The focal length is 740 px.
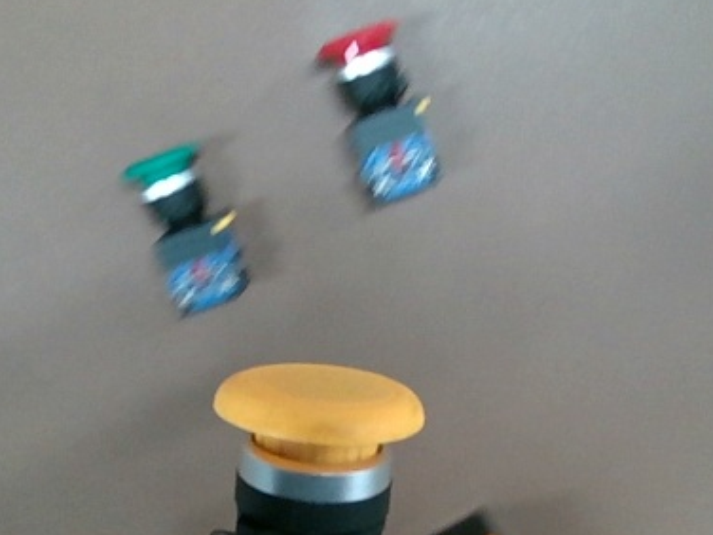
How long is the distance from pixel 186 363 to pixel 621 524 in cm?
26.4

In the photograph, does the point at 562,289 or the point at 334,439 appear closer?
the point at 334,439

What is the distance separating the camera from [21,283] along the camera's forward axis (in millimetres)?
392

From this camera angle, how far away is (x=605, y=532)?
0.415 meters

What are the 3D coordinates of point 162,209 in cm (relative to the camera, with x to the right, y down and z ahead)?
(-9.4, -2.8, 35.5)

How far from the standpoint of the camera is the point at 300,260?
15.23 inches

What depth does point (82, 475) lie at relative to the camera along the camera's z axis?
1.360ft

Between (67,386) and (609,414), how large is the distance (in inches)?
11.85

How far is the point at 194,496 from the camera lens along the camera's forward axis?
41.6 cm

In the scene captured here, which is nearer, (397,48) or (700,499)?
(397,48)

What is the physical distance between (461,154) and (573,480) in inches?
7.63

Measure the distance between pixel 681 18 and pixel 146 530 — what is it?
0.396 meters

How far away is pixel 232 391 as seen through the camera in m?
0.141

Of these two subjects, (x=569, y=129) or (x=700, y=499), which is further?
(x=700, y=499)

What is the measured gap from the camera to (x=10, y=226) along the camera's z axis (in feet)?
1.267

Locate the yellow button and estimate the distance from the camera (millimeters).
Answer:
(317,403), 137 millimeters

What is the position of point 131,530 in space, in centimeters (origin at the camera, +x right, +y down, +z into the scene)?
(-13.2, 15.5, 42.1)

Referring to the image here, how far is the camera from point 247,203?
0.382 meters
